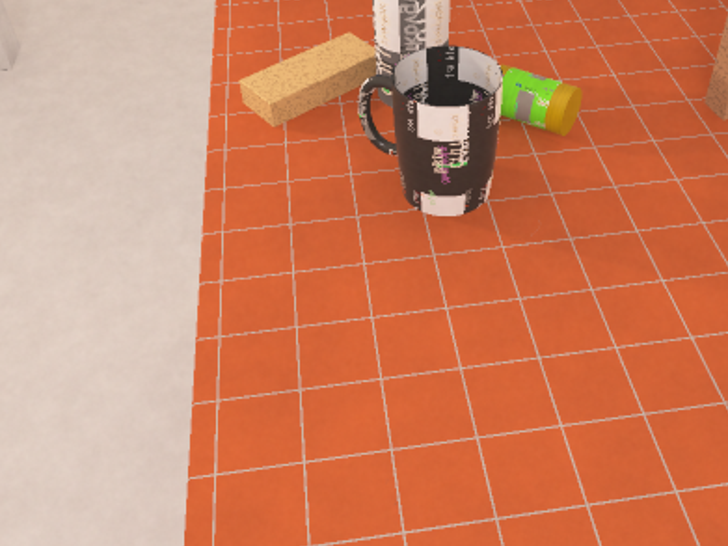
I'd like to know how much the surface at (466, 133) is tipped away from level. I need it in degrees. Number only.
89

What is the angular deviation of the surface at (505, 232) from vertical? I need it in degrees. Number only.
90

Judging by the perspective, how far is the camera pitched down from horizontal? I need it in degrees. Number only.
46

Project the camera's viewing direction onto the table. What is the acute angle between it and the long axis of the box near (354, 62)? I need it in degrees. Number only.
56

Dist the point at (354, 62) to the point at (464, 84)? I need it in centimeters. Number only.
15.5

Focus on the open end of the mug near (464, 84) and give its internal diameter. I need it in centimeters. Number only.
7.9

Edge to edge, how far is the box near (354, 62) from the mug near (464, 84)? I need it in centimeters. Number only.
9.7

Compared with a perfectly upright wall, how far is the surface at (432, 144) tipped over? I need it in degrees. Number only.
1

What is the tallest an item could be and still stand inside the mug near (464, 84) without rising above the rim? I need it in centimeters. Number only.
9.8

